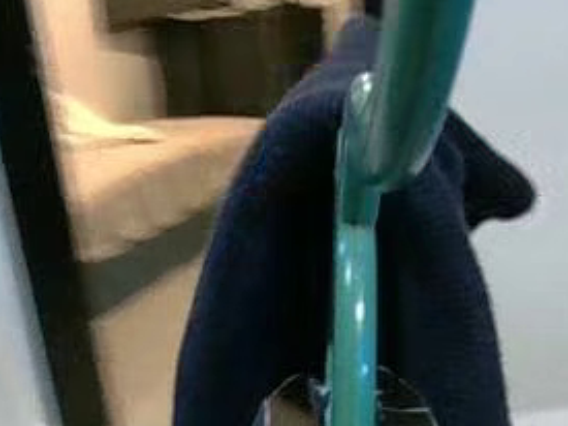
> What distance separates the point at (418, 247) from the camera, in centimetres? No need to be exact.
around 12 cm
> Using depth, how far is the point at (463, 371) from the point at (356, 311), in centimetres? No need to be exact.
around 3 cm
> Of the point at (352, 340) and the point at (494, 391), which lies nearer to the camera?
the point at (352, 340)
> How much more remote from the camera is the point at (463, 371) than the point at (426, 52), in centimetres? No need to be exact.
around 5 cm
